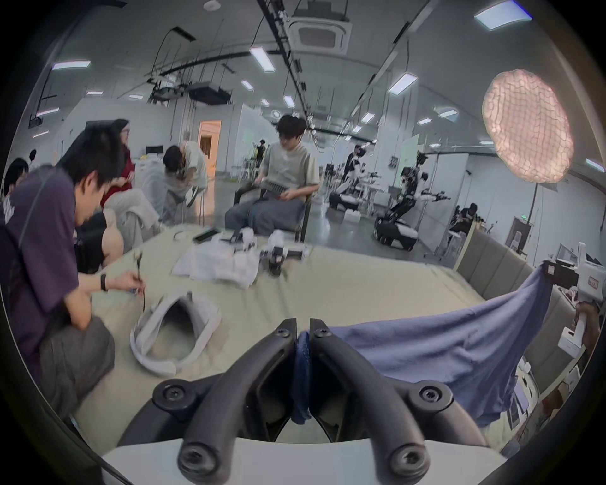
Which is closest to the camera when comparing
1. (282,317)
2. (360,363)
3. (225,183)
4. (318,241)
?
(360,363)

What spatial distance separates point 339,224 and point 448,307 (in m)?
2.570

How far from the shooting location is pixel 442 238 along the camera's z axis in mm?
2318

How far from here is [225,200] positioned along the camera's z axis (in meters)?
3.539

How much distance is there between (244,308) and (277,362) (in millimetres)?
501

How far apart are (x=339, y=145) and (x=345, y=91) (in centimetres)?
230.4

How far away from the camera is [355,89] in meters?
4.842

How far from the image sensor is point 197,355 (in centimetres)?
30.3

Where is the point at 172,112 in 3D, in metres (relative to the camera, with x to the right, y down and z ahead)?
(-5.024, -5.034, 4.400)

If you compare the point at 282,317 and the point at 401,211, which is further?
the point at 401,211

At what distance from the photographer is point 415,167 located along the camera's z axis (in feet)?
7.256

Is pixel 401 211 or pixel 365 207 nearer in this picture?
pixel 401 211

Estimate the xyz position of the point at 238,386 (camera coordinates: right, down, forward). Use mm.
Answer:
(-23, 52, 48)

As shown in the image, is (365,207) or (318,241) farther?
(365,207)

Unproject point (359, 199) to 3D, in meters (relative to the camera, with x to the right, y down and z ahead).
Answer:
(1.399, -1.074, 4.213)

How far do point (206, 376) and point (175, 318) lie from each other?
20.2cm

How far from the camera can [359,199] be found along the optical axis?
4.178m

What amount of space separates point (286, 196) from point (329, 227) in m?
1.746

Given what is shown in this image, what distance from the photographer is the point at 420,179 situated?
2078 mm

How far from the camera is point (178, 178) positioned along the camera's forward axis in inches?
63.96

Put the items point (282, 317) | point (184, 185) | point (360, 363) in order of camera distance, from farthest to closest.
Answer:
point (184, 185) > point (282, 317) > point (360, 363)

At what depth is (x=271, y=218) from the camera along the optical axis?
1.148m

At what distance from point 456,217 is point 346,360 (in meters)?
4.563
